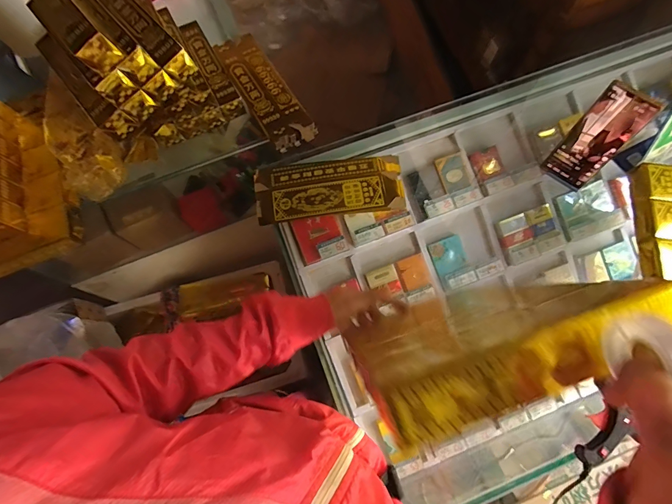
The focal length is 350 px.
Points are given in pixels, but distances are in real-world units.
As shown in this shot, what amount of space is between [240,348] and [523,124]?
25.99 inches

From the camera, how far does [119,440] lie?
20.9cm

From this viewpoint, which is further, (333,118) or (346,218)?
(333,118)

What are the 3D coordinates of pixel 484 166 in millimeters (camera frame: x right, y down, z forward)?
(282, -163, 669)

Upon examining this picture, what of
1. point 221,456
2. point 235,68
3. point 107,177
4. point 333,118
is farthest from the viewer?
point 333,118

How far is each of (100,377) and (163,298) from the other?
2.326 feet

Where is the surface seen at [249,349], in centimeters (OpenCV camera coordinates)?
(-10.2, 11.5, 41.4)

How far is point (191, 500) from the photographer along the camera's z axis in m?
0.20

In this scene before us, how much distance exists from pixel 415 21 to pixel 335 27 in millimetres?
576

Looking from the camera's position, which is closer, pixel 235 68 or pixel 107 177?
pixel 107 177

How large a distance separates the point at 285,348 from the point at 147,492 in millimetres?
241

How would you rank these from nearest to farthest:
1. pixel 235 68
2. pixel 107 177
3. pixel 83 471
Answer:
pixel 83 471, pixel 107 177, pixel 235 68

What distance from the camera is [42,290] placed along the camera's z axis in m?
1.73

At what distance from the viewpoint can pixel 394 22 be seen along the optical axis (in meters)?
1.60

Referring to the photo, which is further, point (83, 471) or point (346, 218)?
point (346, 218)

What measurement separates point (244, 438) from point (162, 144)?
0.58 metres

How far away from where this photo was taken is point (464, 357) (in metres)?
0.20

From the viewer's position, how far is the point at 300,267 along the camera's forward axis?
2.129 ft

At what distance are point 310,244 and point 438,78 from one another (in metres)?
1.25

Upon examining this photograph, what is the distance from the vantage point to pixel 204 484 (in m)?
0.20

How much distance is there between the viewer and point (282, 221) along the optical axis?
23.55 inches

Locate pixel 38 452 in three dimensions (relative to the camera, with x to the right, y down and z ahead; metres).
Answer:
(-0.152, 0.102, 0.180)

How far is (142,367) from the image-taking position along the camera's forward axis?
0.35m
